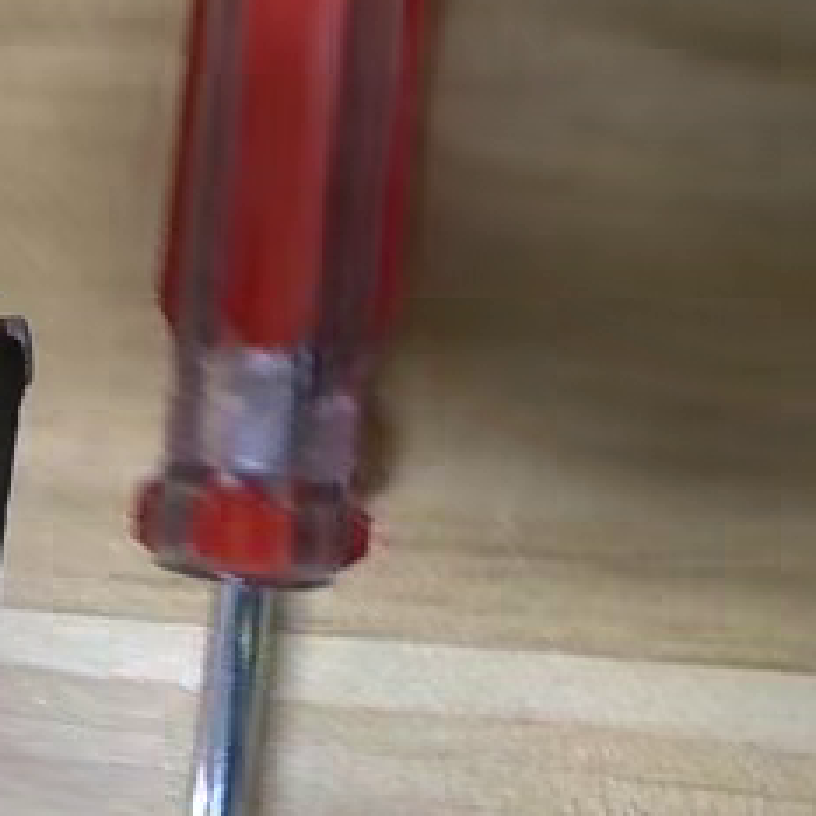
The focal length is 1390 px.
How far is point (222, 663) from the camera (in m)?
0.143
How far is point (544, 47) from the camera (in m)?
0.146
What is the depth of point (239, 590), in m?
0.143
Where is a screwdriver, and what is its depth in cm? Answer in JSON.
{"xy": [299, 127], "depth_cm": 13.2}
